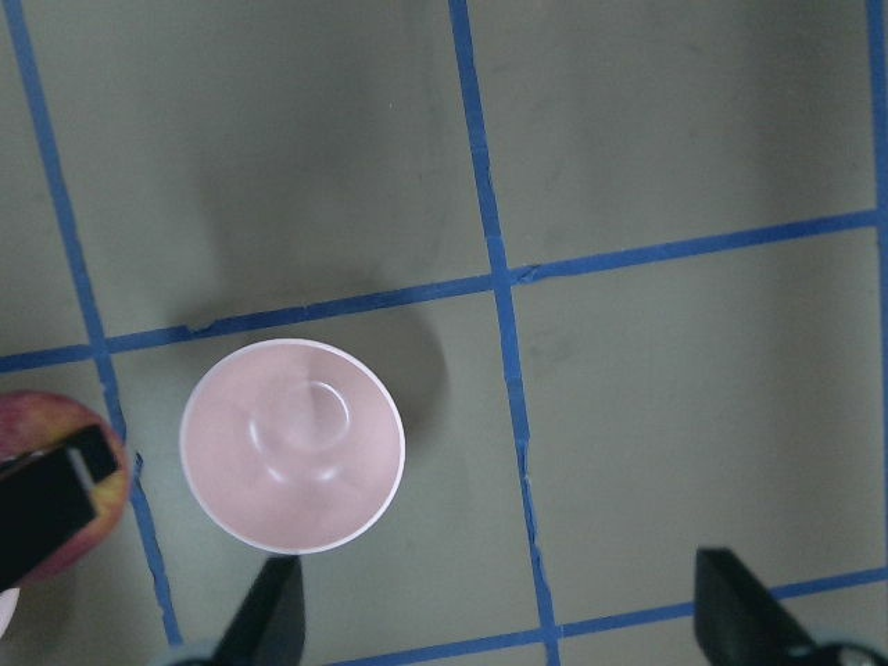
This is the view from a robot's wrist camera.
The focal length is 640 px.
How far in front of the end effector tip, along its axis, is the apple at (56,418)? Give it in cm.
10.5 centimeters.

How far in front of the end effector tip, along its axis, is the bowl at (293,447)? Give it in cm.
24.0 centimeters.

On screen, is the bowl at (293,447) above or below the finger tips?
Above.

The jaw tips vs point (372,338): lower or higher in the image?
Lower.

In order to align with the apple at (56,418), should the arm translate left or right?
Left.

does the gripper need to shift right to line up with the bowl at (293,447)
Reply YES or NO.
NO.

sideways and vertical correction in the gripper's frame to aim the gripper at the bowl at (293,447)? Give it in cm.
Left by 11.0 centimeters / down by 3.8 centimeters.

